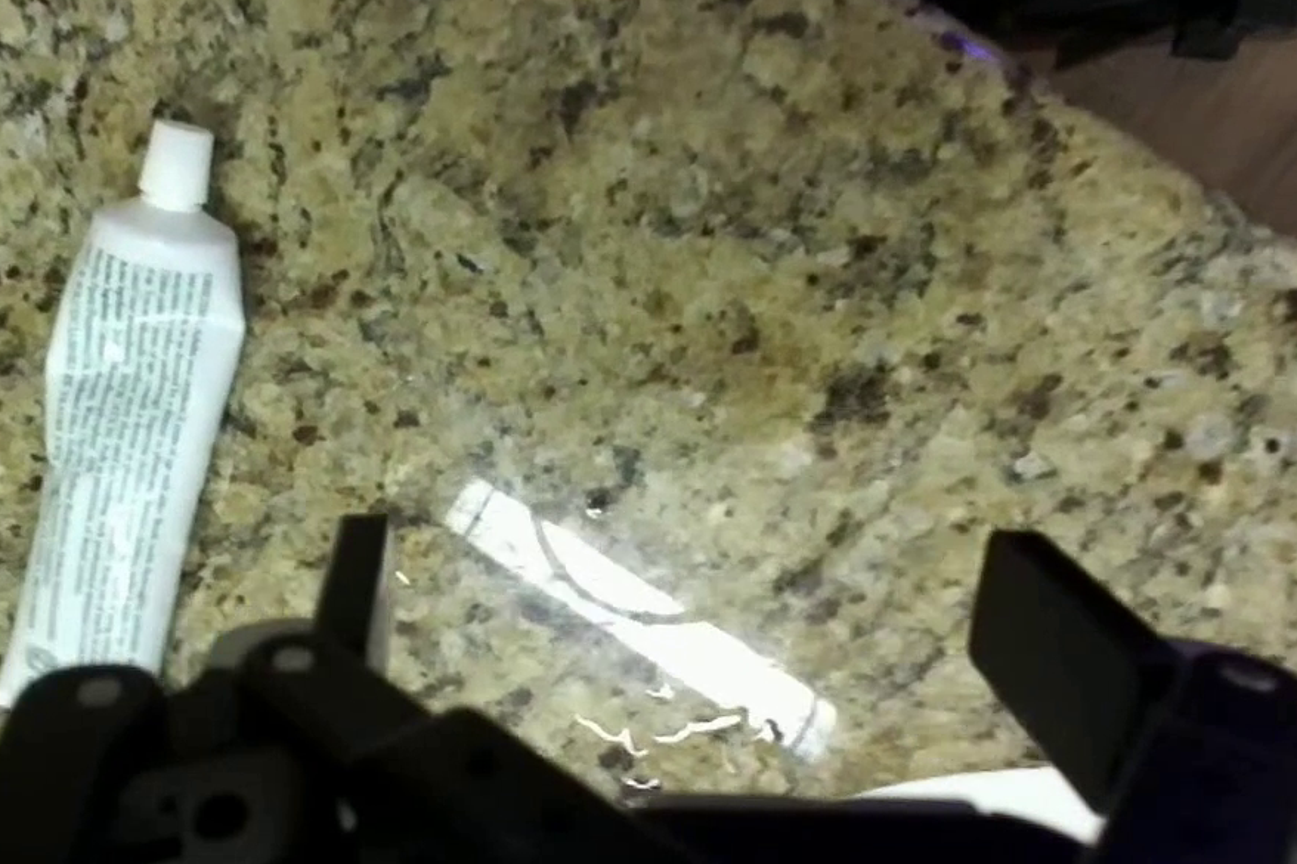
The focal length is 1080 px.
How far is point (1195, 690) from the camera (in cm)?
11.3
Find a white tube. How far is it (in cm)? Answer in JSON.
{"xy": [127, 446], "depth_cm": 28.2}
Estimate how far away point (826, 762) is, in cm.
29.3
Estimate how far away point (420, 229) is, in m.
0.284
